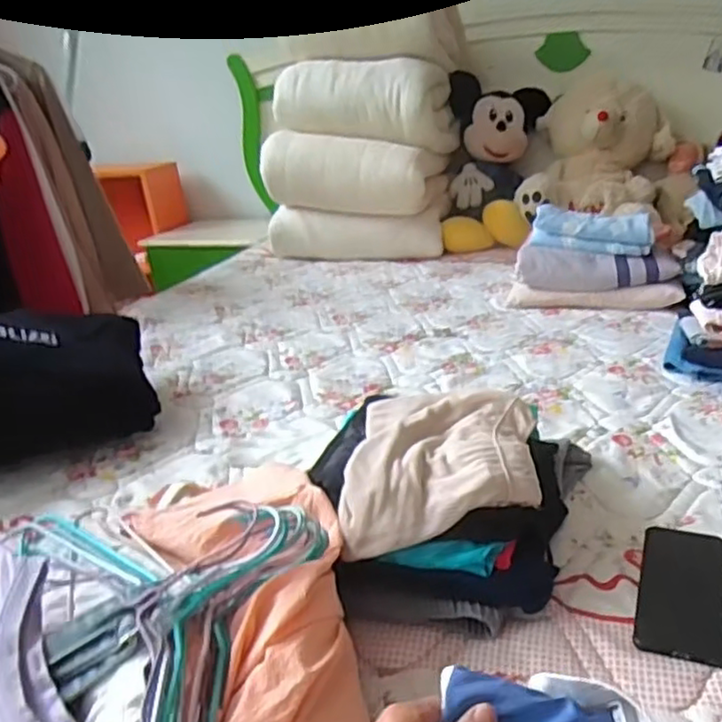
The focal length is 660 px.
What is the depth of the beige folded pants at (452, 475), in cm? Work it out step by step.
Opposite edges: (338, 498), (542, 498)
Physical size ~ 19.8 cm
Size in pixels = 542 - 338 = 204 px
Distance = focal length * physical size / size in pixels = 660 * 19.8 / 204 = 64.1 cm
